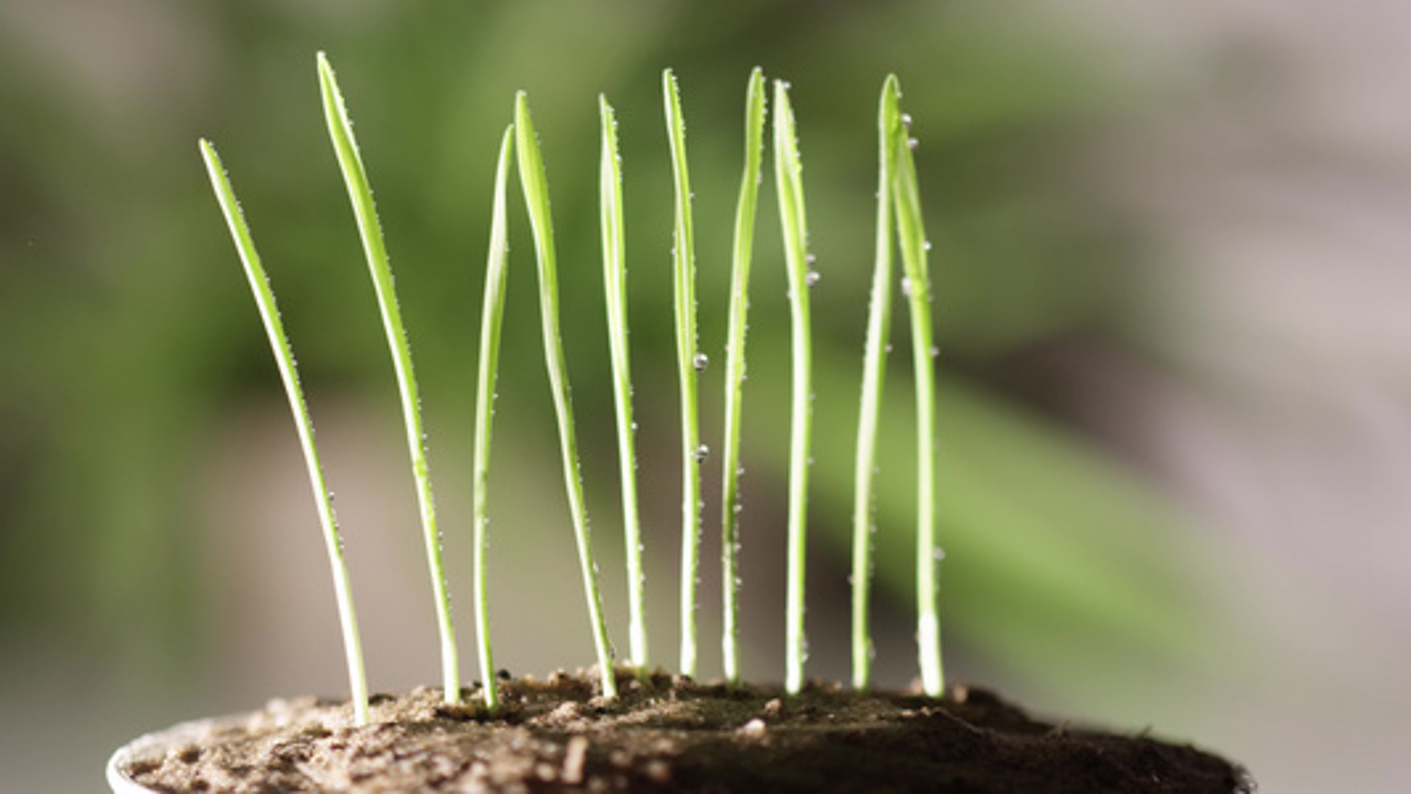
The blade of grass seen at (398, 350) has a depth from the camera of 23 centimeters.
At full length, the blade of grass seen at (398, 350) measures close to 7 centimeters.
